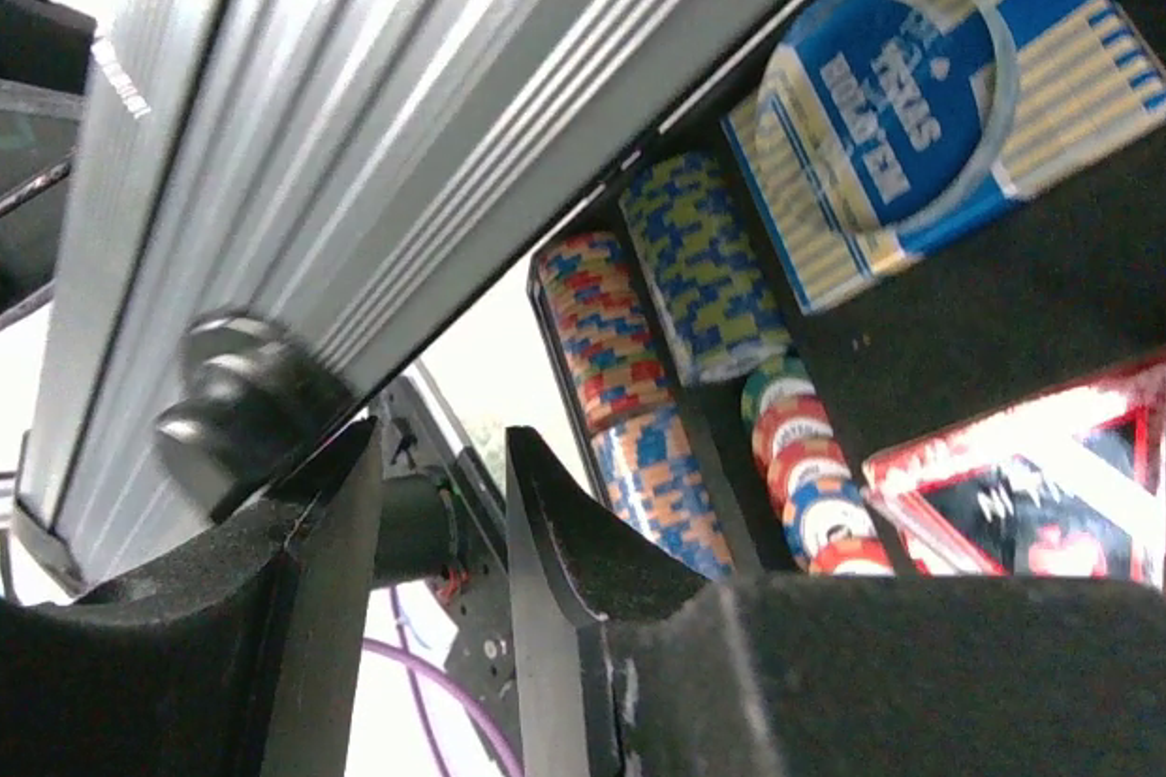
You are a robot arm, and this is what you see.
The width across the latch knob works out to twenty-seven millimetres.
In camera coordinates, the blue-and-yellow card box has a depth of one hundred eighty-one millimetres.
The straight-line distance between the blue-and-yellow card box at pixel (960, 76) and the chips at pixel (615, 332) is one hundred thirty-three millimetres.
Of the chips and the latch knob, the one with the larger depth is the chips.
